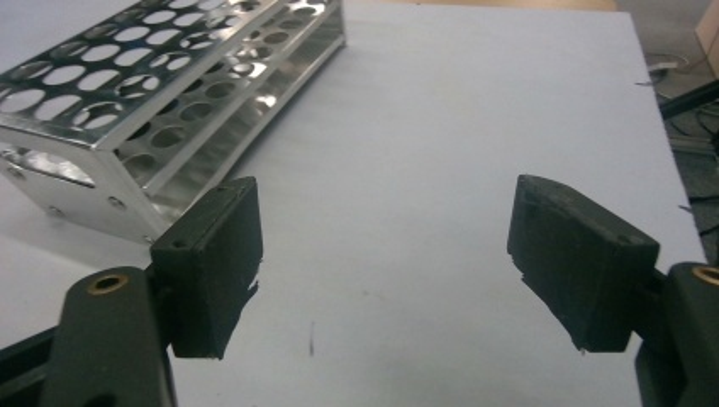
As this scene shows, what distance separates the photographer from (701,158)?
115.9cm

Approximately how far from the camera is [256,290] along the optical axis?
170 millimetres

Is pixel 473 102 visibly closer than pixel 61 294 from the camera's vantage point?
No

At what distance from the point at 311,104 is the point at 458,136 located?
0.371 feet

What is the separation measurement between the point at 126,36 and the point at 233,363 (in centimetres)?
19.0

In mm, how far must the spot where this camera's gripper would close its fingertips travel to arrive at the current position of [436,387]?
72

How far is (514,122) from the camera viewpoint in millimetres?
245

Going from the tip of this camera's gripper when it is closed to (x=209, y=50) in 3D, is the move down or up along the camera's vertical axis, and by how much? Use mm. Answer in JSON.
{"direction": "up", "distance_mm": 85}

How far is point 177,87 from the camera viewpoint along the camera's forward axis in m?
0.172

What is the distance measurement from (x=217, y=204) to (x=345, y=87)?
9.00 inches

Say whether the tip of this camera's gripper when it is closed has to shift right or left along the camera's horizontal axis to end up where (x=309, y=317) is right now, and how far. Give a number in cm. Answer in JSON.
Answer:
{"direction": "left", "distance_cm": 3.1}

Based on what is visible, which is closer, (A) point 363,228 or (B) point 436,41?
(A) point 363,228

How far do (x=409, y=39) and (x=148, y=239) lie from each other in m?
0.276

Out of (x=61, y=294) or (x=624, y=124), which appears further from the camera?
(x=624, y=124)

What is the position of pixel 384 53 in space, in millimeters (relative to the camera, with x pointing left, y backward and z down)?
(-22, -327, -133)

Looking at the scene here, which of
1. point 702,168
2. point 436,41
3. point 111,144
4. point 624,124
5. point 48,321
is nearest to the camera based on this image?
point 111,144

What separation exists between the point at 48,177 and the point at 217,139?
3.26 inches

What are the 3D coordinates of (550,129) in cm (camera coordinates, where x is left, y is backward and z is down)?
(-12.4, -23.7, -4.8)

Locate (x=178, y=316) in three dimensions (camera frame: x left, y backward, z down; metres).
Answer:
(0.035, -0.072, 0.022)

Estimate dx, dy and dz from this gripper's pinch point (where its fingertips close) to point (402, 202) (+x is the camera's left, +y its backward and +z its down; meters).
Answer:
(-0.015, -0.093, -0.007)

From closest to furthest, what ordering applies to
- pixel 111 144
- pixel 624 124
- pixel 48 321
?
pixel 111 144 < pixel 48 321 < pixel 624 124

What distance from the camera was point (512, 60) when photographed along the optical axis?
11.86 inches

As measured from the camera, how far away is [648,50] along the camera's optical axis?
1.559 metres

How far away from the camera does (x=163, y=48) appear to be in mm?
194

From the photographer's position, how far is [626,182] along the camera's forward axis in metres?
0.201

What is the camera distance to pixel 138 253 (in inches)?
7.71

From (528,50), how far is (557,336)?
253 mm
